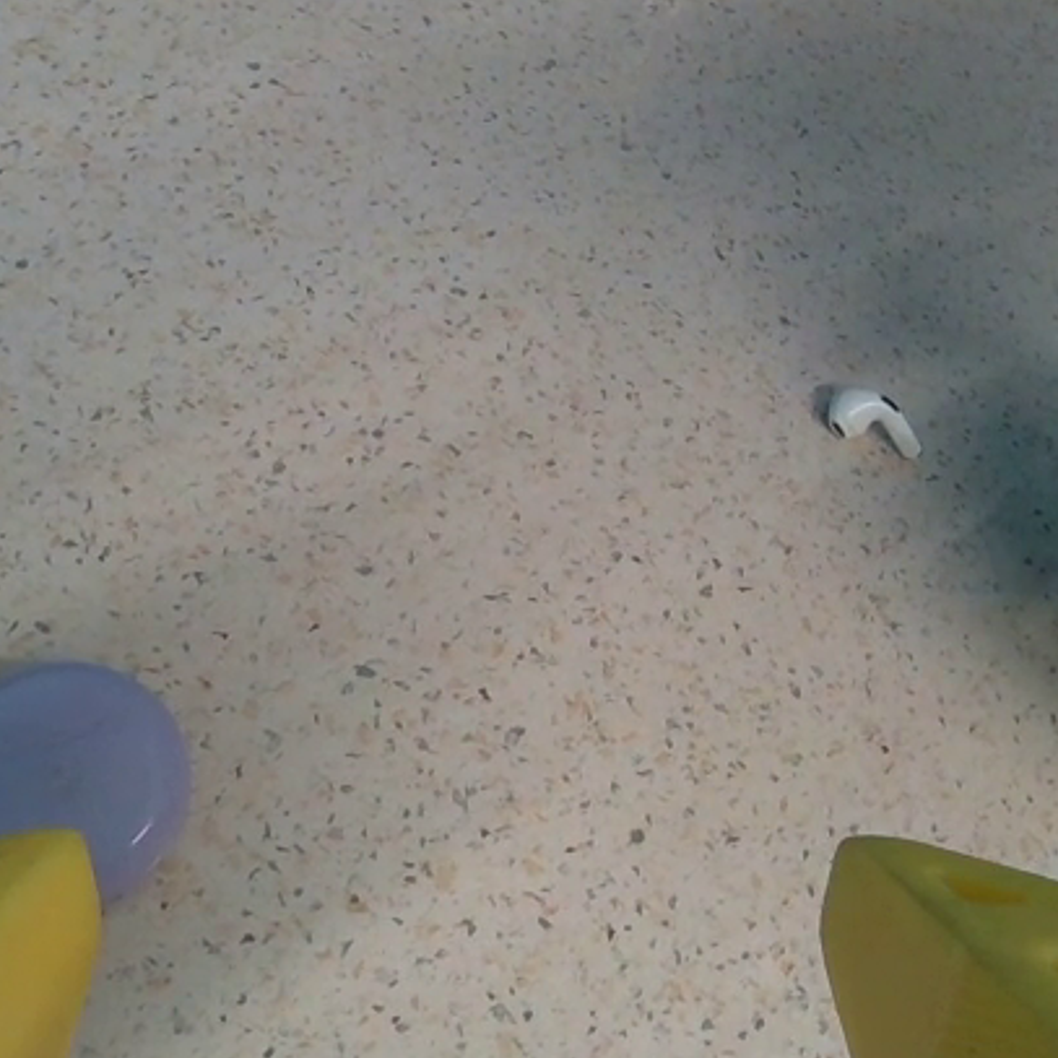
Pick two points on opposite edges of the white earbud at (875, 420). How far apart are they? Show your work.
Actual size ≈ 2.8 cm
Edges: (828, 405), (912, 432)
Size in pixels = sqrt((912 - 828)^2 + (432 - 405)^2) = 88 px
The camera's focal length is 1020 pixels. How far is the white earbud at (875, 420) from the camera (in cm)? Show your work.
Distance from the camera = focal length * actual size / size in pixels = 1020 * 2.8 / 88 = 32.5 cm
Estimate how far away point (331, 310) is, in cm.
28.8
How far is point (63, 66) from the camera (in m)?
0.308
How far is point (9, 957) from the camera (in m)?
0.076
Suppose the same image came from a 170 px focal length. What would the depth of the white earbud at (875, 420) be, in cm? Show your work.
Distance from the camera = focal length * actual size / size in pixels = 170 * 2.8 / 88 = 5.4 cm
